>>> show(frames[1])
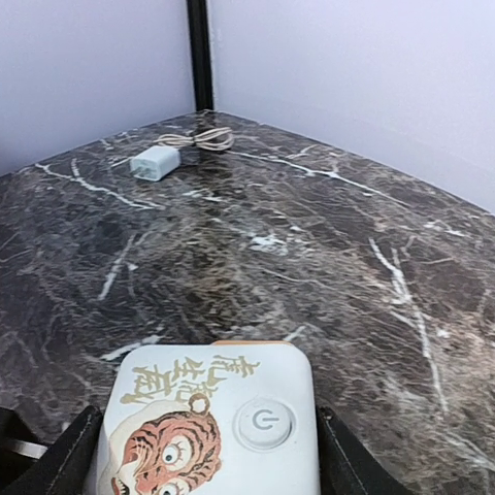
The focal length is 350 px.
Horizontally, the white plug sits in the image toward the left.
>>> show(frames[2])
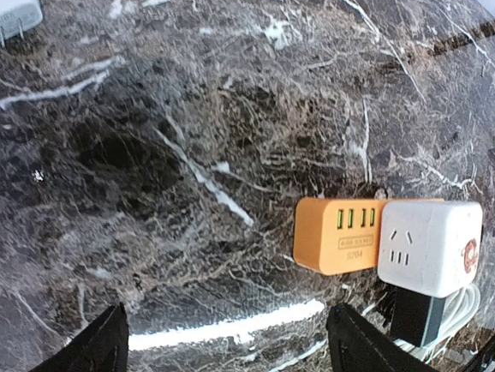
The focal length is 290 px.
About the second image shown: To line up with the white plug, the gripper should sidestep right.
